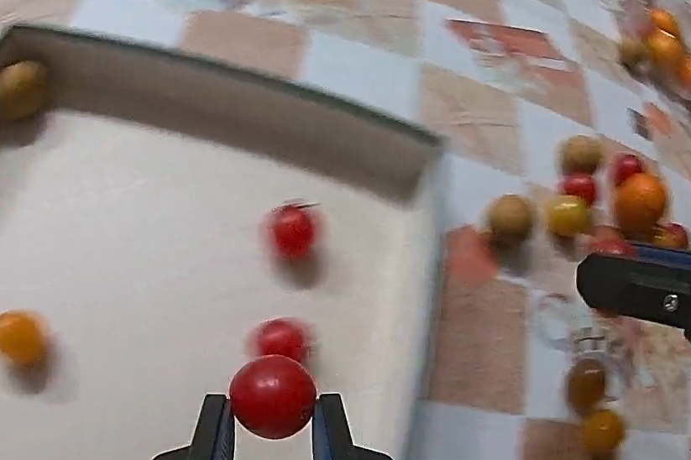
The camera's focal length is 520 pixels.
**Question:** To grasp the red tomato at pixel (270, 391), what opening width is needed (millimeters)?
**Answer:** I'd say 20 mm.

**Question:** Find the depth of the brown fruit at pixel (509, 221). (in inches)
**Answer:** Depth: 8.6 in.

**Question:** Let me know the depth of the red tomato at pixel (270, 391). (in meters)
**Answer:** Around 0.115 m.

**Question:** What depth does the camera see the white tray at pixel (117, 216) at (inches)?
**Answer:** Roughly 8.1 in from the viewpoint.

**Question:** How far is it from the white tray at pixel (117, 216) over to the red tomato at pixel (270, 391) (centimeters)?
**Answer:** It comes to 12.3 cm.

